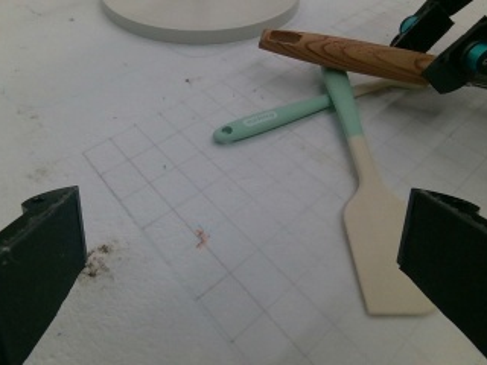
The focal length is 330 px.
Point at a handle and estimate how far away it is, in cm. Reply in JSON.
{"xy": [341, 53], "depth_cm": 22.6}
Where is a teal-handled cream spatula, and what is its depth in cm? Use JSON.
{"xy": [375, 209], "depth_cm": 17.8}
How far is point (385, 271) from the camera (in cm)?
15.8
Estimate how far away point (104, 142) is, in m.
0.215
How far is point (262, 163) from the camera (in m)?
0.204
